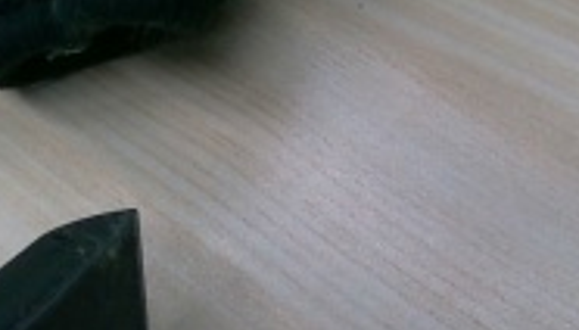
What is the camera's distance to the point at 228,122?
0.123m

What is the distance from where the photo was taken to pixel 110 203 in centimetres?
11.7

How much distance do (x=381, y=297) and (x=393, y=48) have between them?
0.161 feet

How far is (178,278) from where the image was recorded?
0.108 metres

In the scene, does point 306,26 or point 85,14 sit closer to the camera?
point 85,14

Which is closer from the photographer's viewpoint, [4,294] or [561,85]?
[4,294]

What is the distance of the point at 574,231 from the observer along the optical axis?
0.105 m

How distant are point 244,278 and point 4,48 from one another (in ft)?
0.173

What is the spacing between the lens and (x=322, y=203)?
112 mm

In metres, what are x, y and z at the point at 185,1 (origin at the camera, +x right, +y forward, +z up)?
(-0.015, 0.104, 0.024)

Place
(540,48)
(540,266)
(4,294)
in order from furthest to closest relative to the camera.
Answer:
(540,48), (540,266), (4,294)

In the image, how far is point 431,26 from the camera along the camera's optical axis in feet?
0.424

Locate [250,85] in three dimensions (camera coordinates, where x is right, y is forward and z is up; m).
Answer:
(-0.007, 0.126, 0.014)

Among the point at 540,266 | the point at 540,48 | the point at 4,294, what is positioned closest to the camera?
the point at 4,294

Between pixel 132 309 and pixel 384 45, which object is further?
pixel 384 45

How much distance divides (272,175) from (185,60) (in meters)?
0.031

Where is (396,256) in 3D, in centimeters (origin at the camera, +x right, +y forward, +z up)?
(1.7, 10.6, -1.5)

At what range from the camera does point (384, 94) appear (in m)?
0.122

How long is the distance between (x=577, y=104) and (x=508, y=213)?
0.086 ft

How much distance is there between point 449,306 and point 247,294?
0.031 meters

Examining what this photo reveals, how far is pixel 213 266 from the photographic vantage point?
10.9cm

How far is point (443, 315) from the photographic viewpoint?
10.0cm
